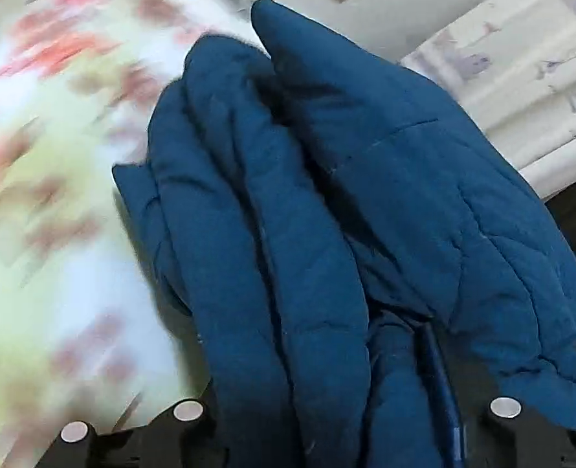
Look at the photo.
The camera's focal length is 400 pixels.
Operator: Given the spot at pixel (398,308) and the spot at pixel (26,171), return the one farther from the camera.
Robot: spot at pixel (26,171)
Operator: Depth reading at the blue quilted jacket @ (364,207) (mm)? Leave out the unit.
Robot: 113
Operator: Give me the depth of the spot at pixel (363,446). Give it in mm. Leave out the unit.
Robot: 80
